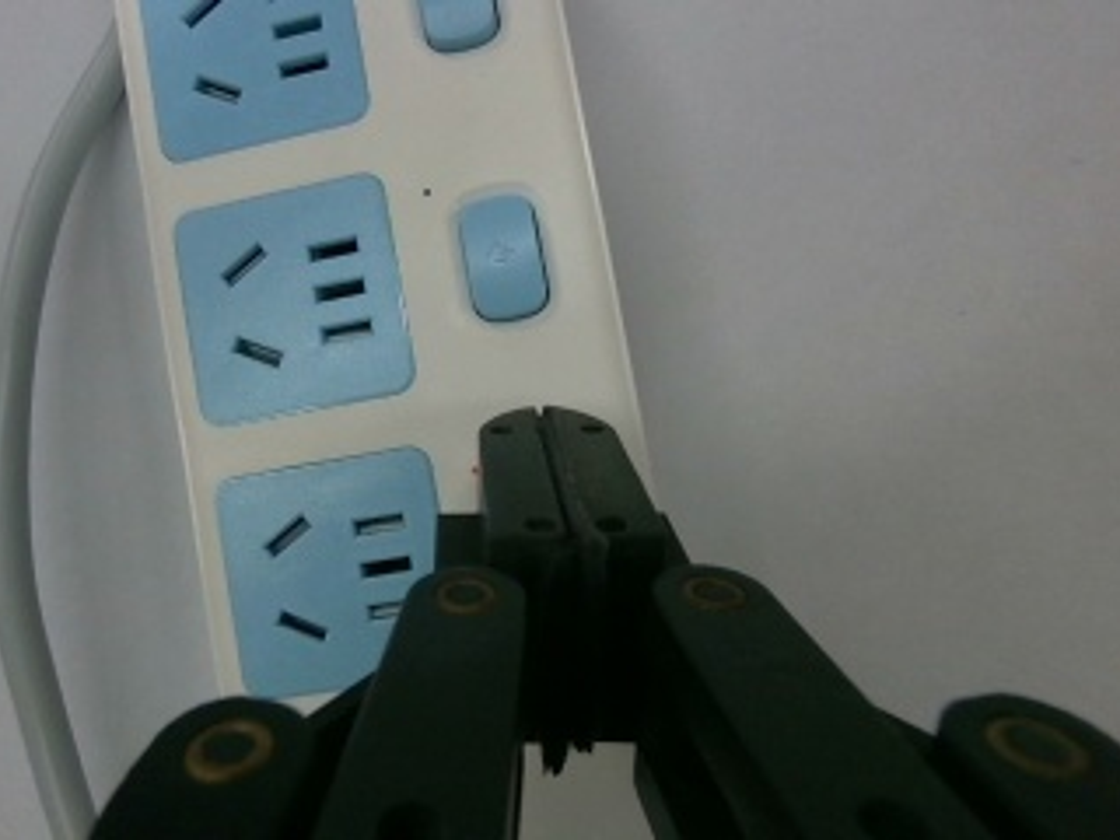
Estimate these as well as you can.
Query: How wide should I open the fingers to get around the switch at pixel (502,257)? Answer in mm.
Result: roughly 11 mm
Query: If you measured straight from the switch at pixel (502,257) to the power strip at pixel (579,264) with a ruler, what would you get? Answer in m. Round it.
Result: roughly 0.01 m
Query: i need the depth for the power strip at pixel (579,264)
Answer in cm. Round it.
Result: roughly 11 cm
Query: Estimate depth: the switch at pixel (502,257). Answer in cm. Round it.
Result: roughly 11 cm
